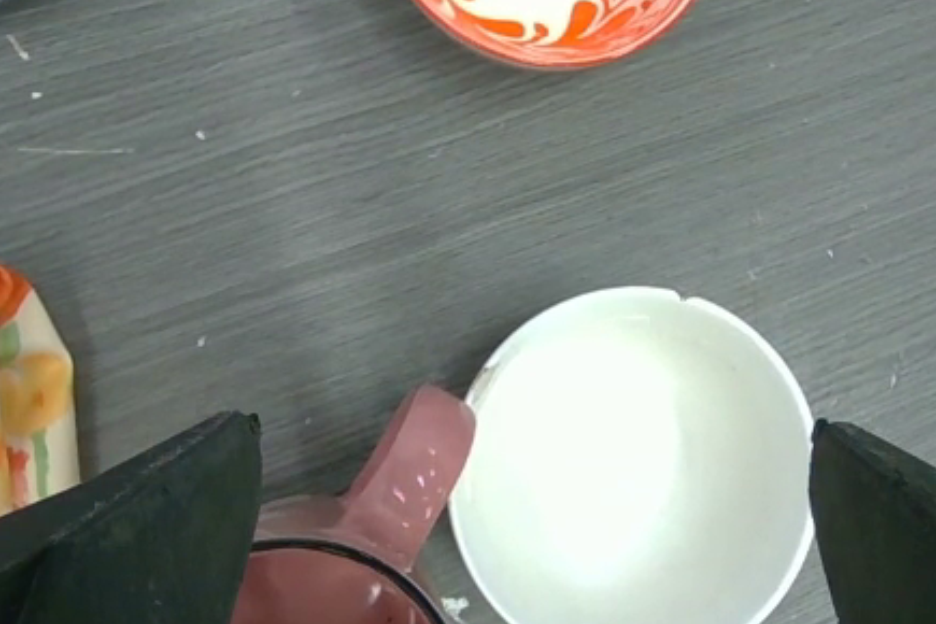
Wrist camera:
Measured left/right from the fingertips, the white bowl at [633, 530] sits 3.3 centimetres right.
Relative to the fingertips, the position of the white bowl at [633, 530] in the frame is lower.
